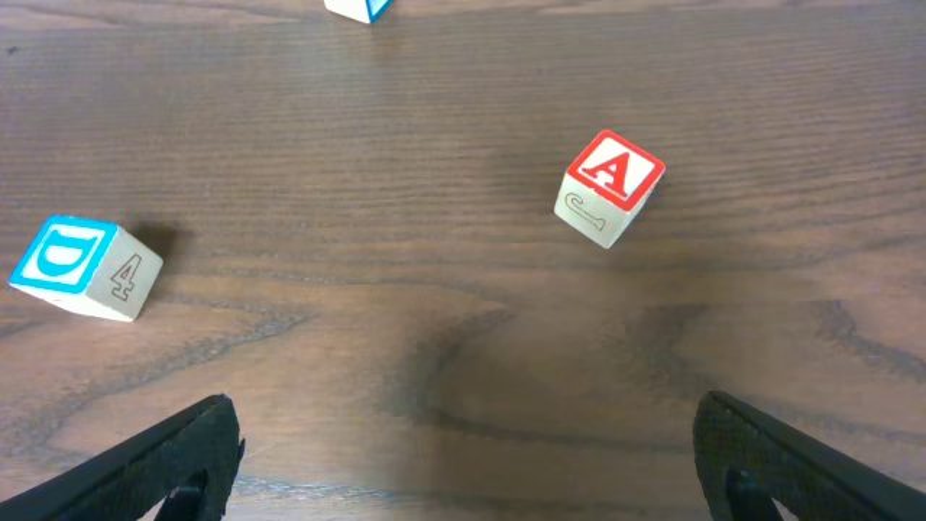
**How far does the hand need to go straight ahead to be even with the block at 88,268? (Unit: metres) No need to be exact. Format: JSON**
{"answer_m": 0.08}

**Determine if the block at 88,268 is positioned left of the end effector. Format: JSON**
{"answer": true}

